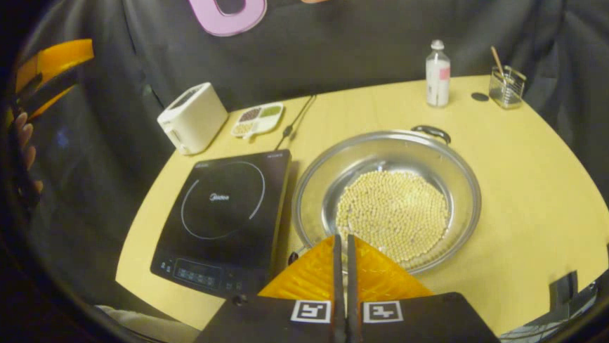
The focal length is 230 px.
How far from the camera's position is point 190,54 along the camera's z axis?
540 millimetres

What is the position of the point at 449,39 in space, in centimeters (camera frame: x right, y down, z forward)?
(39.0, -41.4, 42.3)

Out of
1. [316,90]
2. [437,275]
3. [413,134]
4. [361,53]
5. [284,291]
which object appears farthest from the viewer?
[316,90]

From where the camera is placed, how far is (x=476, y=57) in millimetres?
440

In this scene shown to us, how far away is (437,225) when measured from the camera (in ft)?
0.94

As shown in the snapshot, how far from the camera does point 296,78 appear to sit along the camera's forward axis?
625 millimetres

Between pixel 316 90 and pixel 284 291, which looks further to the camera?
pixel 316 90

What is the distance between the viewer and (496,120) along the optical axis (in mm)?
374

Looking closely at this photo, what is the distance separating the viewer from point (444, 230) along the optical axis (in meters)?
0.27

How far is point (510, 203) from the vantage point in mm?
259

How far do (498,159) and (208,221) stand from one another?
565 millimetres

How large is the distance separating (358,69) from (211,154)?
1.671 feet

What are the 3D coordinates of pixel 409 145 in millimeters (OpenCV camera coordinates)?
(173, -47, 341)

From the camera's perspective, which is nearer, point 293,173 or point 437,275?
point 437,275

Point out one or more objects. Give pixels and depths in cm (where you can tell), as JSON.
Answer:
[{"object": "wooden table", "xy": [540, 182]}, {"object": "black induction cooktop", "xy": [222, 218], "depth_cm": 37.0}]

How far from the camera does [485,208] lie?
0.28 m

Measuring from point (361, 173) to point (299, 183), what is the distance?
0.12m

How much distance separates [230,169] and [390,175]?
31.9 cm
